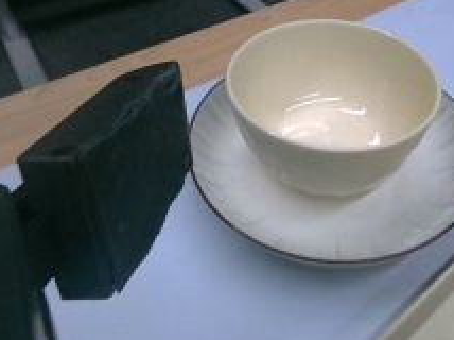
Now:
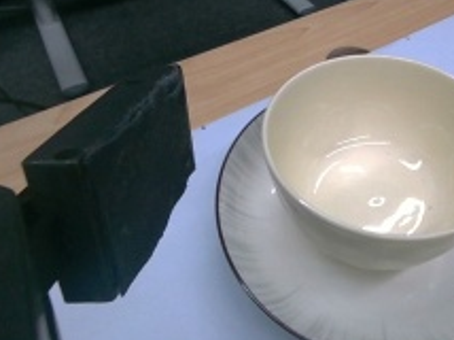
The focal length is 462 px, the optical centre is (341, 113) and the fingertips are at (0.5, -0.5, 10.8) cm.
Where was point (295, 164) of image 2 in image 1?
[260, 113]
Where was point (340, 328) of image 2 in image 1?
[300, 243]
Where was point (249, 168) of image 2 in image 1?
[216, 122]
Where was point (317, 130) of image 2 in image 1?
[276, 87]
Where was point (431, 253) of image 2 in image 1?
[377, 183]
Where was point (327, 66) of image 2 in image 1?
[283, 29]
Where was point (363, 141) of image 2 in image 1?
[319, 97]
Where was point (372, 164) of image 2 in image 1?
[326, 116]
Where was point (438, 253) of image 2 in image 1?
[382, 182]
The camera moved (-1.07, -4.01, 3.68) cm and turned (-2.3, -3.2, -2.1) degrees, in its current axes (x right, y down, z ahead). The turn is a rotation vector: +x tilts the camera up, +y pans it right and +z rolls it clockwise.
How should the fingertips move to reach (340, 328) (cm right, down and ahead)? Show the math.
In image 1: (300, 243)
Lens distortion: small
Corrected for the turn = (300, 243) rotated by (2.3, 3.2, 2.1) degrees = (322, 222)
Shift in y = 222 - 328 = -106 px
Pixels from centre = 222 - 113 = 109 px
Depth = (focal length * move down - pixels from centre * move ahead) / shift = (462 * (-4.01) - 109 * 3.68) / (-106) = (-1852.62 - 401.12) / (-106) = -2253.74 / (-106) = 21.3 cm
Right of the camera = (x - centre x) * depth / focal length = (340 - 341) * 21.3 / 462 = 0.0 cm
Down from the camera = (y - centre y) * depth / focal length = (328 - 113) * 21.3 / 462 = 9.9 cm
From the fingertips = (right, down, depth) - fingertips = (0.0, 9.9, 21.3) - (0.5, -0.5, 10.8) = (-0.5, 10.4, 10.5) cm
If I closed now, would that point be between the fingertips? no
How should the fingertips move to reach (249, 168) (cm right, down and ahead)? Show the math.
In image 1: (216, 122)
Lens distortion: small
Corrected for the turn = (216, 122) rotated by (2.3, 3.2, 2.1) degrees = (243, 99)
Shift in y = 99 - 168 = -69 px
Pixels from centre = 99 - 113 = -14 px
Depth = (focal length * move down - pixels from centre * move ahead) / shift = (462 * (-4.01) - (-14) * 3.68) / (-69) = (-1852.62 - (-51.52)) / (-69) = -1801.1 / (-69) = 26.1 cm
Right of the camera = (x - centre x) * depth / focal length = (249 - 341) * 26.1 / 462 = -5.2 cm
Down from the camera = (y - centre y) * depth / focal length = (168 - 113) * 26.1 / 462 = 3.1 cm
From the fingertips = (right, down, depth) - fingertips = (-5.2, 3.1, 26.1) - (0.5, -0.5, 10.8) = (-5.7, 3.6, 15.3) cm
If I closed now, would that point be between the fingertips? no
